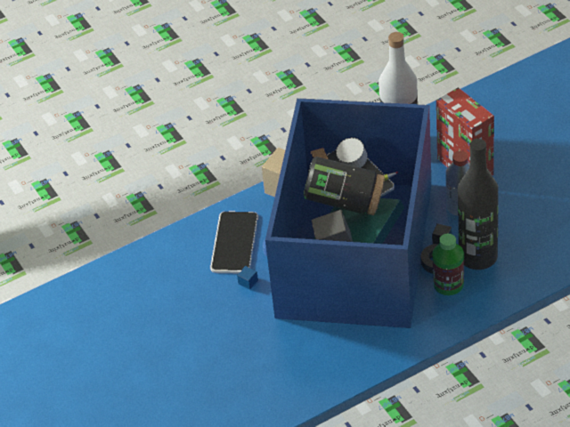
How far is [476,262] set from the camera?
357.9 cm

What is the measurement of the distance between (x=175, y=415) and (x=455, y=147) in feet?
2.628

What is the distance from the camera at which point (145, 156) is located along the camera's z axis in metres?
5.118

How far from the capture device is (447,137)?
3.726 m

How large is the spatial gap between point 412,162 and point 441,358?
44.2 centimetres

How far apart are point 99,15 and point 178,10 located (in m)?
0.237

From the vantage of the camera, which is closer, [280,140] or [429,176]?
[429,176]

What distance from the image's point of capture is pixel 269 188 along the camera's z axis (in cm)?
375.9

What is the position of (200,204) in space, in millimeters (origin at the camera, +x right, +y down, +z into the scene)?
(-224, -25, 4974)

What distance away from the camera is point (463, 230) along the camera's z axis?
3.533m

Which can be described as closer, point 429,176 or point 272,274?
point 272,274

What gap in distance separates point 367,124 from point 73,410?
80.1 cm

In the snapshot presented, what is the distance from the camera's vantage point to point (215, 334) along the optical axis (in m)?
3.531

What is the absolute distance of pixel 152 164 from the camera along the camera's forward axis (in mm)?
5094

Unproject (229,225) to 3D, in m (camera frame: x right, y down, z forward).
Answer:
(-0.111, 0.024, 3.713)

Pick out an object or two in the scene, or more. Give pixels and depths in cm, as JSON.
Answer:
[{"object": "cap", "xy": [352, 153], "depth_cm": 360.2}]

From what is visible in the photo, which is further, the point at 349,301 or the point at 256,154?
the point at 256,154

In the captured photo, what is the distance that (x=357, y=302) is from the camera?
3.475 metres
